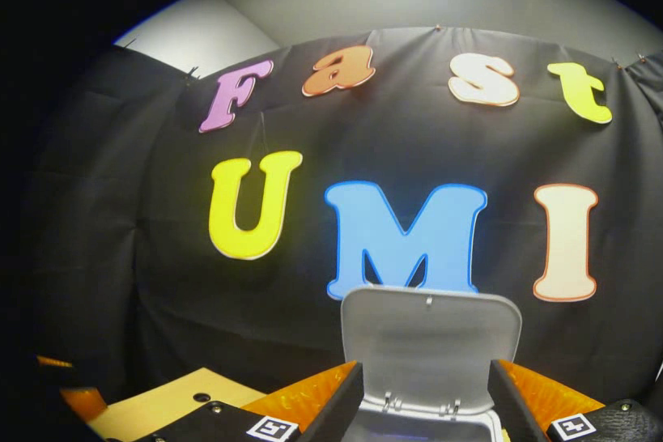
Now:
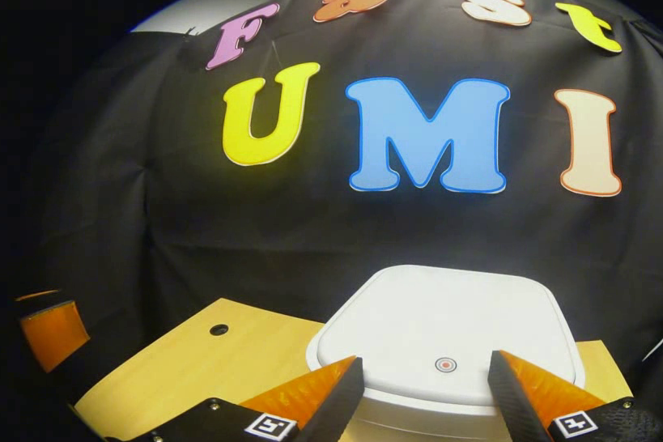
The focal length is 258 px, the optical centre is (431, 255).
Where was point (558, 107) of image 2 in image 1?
[536, 208]
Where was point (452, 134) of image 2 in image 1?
[426, 248]
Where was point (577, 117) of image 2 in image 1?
[555, 219]
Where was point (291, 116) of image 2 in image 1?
[273, 213]
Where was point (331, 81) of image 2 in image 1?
[312, 178]
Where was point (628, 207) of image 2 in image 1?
[603, 301]
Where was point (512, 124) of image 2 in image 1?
[488, 233]
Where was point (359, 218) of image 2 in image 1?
[336, 322]
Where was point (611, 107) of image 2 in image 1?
[593, 199]
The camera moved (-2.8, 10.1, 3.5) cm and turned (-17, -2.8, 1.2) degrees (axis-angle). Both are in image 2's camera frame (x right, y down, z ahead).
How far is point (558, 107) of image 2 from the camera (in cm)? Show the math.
Same point in image 1: (536, 208)
Lens distortion: too large to triangulate
Depth by eye ~ 41.9 cm
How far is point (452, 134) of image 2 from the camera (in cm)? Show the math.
Same point in image 1: (426, 248)
Lens distortion: too large to triangulate
Depth by eye ~ 45.9 cm
